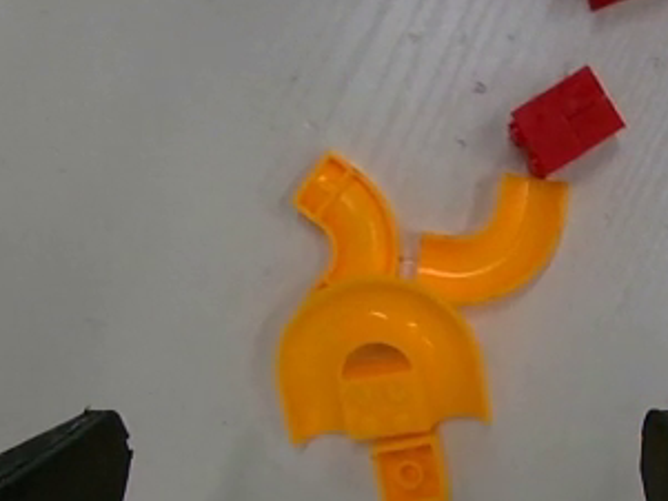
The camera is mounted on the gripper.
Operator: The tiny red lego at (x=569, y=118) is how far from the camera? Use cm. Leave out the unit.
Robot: 18.8
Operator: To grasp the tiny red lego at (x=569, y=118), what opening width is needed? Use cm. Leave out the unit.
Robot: 2.1
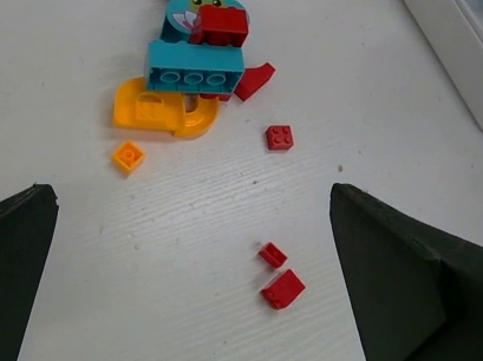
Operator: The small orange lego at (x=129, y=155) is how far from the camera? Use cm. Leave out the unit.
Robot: 30.3
